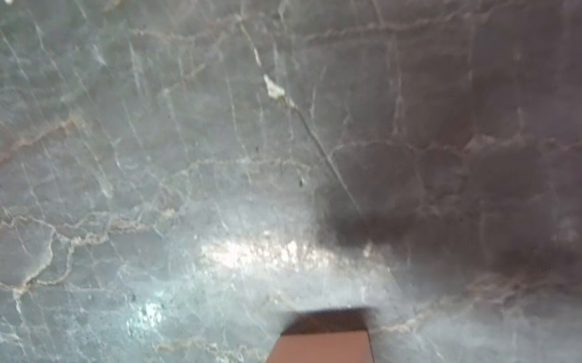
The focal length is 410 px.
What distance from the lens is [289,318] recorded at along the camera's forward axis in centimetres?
14.3

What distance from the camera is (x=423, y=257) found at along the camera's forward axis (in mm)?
122

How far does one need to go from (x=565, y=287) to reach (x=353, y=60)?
0.085 metres

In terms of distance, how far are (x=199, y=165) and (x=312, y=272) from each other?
1.94 inches

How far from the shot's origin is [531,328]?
0.384 ft

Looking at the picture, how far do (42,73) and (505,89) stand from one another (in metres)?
0.148

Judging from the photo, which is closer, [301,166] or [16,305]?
[301,166]

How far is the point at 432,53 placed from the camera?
0.348ft

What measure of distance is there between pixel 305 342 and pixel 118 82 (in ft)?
0.329

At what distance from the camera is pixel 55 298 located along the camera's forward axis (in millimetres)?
176

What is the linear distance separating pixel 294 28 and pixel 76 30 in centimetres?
7.4

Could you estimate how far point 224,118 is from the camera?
131 millimetres

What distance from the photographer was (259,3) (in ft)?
0.386

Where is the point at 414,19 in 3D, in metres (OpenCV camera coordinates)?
(0.033, -0.040, 0.105)

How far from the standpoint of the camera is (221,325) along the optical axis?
153 millimetres

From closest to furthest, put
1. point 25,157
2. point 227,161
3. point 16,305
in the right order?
point 227,161
point 25,157
point 16,305

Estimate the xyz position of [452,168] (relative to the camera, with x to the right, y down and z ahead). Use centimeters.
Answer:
(4.6, -0.4, 11.2)

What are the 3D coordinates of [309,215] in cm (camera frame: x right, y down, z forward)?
(0.6, 1.0, 13.0)

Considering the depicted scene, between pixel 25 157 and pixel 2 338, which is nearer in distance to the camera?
pixel 25 157

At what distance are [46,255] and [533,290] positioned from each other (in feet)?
0.573

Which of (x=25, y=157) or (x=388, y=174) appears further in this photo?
(x=25, y=157)

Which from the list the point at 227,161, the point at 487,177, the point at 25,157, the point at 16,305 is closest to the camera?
the point at 487,177

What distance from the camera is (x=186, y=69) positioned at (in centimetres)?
13.1
